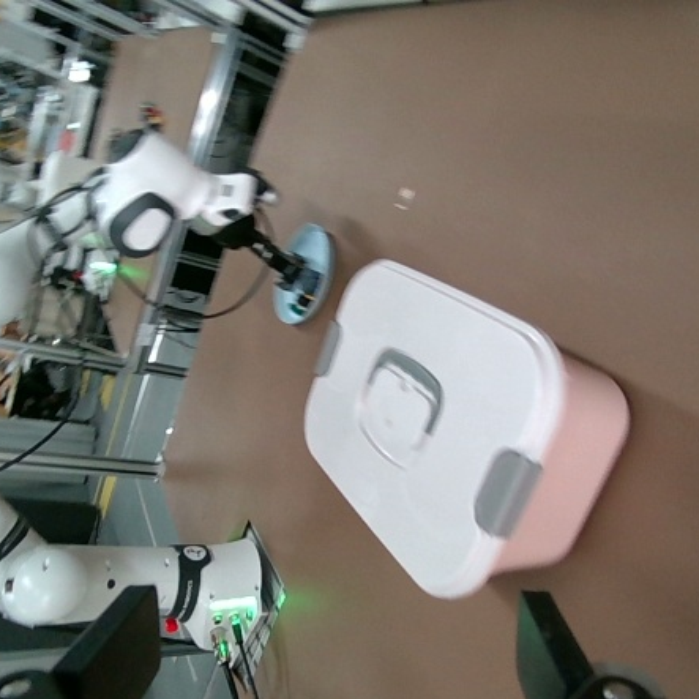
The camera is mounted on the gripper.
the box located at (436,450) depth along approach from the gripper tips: 36.5 centimeters
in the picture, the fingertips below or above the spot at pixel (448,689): above
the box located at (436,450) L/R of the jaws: right
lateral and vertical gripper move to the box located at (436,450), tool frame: 6.0 centimeters to the right and 4.3 centimeters down
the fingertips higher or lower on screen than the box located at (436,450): lower
